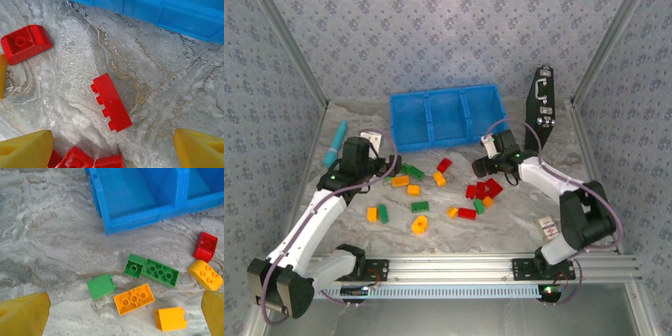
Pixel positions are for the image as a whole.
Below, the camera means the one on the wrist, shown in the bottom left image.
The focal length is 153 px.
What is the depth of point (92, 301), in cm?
27.2
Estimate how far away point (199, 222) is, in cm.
34.9
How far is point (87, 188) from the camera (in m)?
0.37
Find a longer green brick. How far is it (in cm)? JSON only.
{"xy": [160, 272], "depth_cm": 28.5}
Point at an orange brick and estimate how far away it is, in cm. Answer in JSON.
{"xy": [134, 298], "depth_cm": 26.1}
